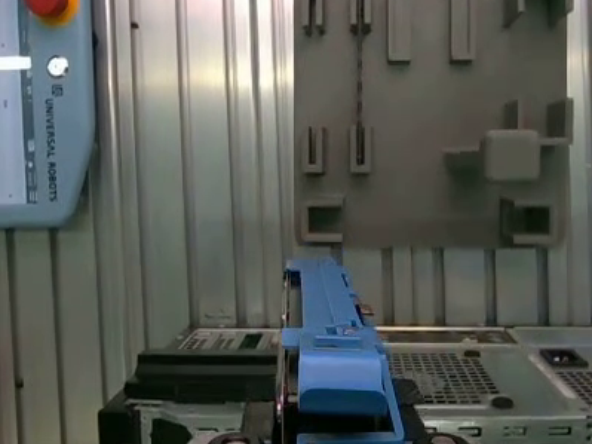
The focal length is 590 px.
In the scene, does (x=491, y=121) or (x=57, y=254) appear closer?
(x=491, y=121)

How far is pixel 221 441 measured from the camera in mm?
113

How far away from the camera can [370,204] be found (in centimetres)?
45.9

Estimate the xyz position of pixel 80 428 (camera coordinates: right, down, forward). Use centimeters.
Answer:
(-18.6, 17.8, 51.7)

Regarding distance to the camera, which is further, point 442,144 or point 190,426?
point 442,144

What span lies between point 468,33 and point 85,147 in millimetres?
303

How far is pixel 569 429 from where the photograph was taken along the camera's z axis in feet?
0.980

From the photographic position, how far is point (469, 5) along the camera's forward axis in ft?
1.400

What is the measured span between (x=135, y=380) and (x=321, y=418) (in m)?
0.240

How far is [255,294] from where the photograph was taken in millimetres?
483

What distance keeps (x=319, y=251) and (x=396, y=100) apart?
5.20 inches

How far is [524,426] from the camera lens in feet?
0.987

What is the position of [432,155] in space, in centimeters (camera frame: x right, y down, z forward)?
(10.5, -5.1, 45.0)

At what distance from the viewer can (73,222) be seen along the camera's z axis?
0.495 m

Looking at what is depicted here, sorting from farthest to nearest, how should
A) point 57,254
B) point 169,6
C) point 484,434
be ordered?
point 57,254 → point 169,6 → point 484,434

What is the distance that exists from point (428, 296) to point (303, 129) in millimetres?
162

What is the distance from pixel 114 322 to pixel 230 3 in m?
0.283

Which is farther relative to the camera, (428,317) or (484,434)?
(428,317)

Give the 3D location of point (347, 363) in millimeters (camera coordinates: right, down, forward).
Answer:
(11, 30, 128)

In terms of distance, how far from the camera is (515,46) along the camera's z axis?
17.13 inches

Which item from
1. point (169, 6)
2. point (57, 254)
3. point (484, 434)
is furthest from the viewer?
point (57, 254)

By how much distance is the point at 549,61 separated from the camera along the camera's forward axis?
1.428 ft

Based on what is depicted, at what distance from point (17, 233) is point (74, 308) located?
0.081 meters
